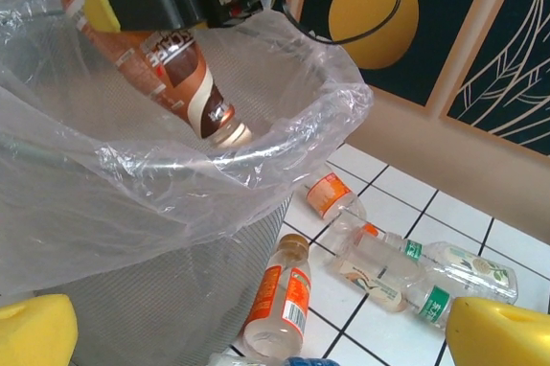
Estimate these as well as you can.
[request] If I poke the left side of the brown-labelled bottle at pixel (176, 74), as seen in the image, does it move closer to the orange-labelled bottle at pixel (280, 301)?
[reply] yes
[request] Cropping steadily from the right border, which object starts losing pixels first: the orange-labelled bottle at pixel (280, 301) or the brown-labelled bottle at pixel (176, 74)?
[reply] the orange-labelled bottle
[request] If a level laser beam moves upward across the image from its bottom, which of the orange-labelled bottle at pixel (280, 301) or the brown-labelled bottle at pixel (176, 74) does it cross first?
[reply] the orange-labelled bottle
